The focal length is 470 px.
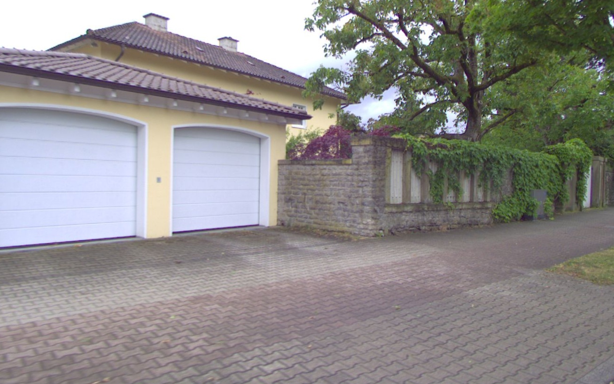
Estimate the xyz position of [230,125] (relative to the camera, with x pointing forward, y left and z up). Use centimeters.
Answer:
(1053, 172, 144)

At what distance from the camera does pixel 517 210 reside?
569 inches

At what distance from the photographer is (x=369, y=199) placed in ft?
32.8

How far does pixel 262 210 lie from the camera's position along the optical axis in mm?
11673

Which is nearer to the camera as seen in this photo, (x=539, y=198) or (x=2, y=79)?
(x=2, y=79)

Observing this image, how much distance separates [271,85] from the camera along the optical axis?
2464 centimetres

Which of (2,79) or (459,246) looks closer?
(2,79)

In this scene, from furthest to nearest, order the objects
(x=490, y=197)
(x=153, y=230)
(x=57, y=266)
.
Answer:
1. (x=490, y=197)
2. (x=153, y=230)
3. (x=57, y=266)

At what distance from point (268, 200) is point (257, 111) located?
2123 mm

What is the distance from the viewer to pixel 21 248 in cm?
756

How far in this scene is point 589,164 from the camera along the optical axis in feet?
64.7

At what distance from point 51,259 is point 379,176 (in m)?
6.34

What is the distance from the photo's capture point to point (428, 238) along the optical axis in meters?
10.1

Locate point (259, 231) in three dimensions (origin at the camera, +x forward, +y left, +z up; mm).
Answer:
(10407, 1069, -830)

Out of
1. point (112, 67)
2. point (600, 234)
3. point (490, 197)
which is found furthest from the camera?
point (490, 197)

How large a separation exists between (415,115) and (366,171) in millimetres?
9881

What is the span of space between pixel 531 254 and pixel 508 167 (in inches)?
239

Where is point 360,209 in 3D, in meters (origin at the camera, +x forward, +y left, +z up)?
(10.14, -1.16, -0.37)

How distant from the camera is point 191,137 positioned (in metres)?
10.1

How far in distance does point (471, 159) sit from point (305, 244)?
6120mm

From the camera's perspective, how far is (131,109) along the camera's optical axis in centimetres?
870

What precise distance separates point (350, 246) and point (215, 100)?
3961 mm
